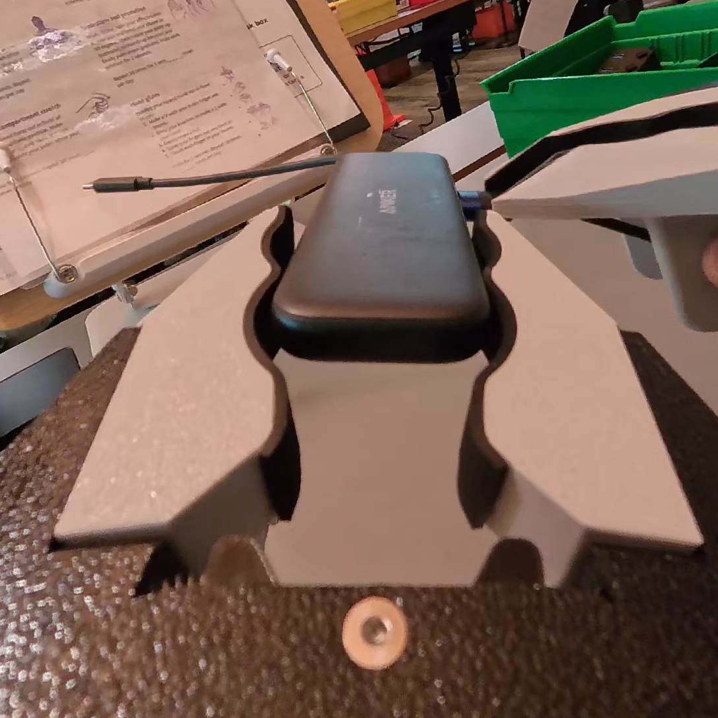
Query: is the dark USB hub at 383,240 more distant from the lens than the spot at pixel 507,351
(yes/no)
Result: Yes.
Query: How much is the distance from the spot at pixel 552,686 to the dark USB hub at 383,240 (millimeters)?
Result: 83 millimeters.
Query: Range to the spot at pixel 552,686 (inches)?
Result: 2.0 inches.
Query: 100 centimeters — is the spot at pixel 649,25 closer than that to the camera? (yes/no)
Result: Yes.
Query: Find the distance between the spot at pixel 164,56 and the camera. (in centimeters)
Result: 34.9 centimeters.
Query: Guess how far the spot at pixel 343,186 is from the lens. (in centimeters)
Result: 14.0 centimeters.
